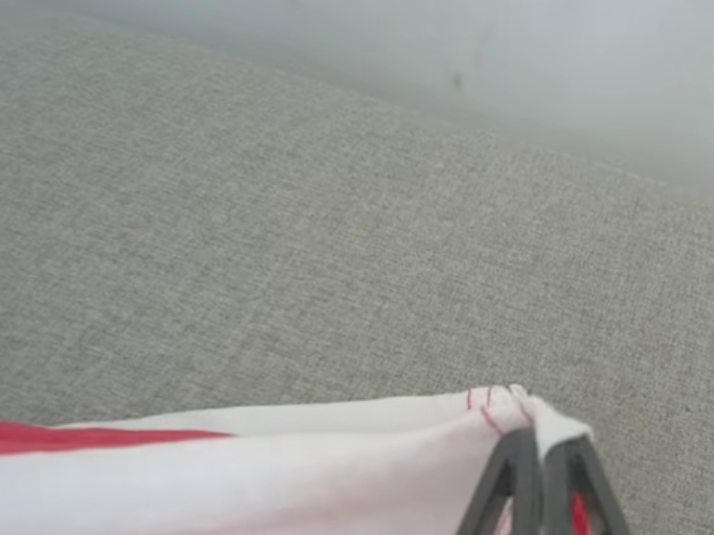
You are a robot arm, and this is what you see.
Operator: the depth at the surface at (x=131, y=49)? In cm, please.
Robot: 31.6 cm
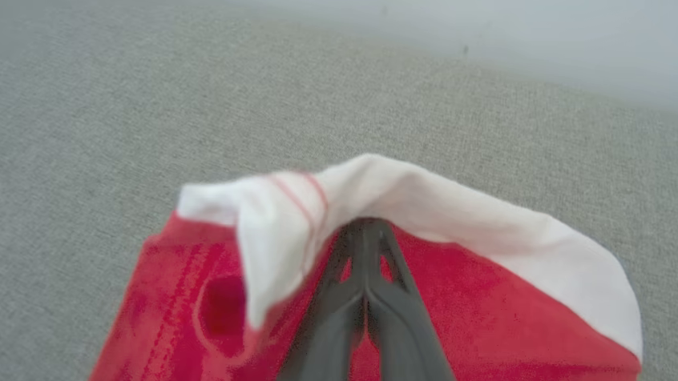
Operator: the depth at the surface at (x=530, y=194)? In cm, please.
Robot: 19.2 cm
